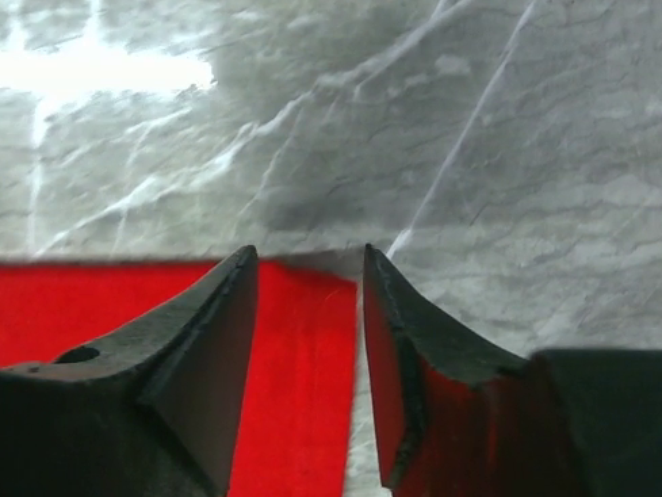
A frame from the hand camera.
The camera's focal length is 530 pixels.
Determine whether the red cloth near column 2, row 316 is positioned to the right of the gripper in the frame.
nope
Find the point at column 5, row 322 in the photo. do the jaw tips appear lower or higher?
higher
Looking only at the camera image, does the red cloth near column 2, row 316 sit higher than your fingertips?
nope
